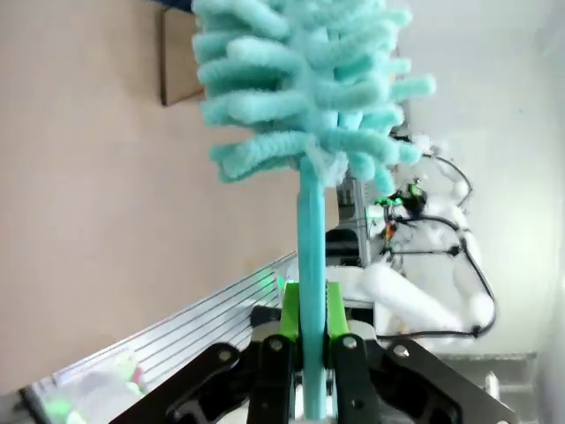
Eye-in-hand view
Along the camera's viewing axis, pixel 304,162 is 0.11 m out.
From where the picture was taken, the fluffy teal duster at 305,79 is about 0.10 m away.
Checking pixel 492,204 against pixel 252,279, the farther from the camera turns out to be pixel 492,204.
Of pixel 169,30 and pixel 263,275, the one nearer the lens is pixel 169,30.
Out of pixel 34,169 and pixel 364,220, closest to the camera is pixel 34,169.
Straight-line distance, the fluffy teal duster at 305,79 to pixel 364,220: 2.04 m.
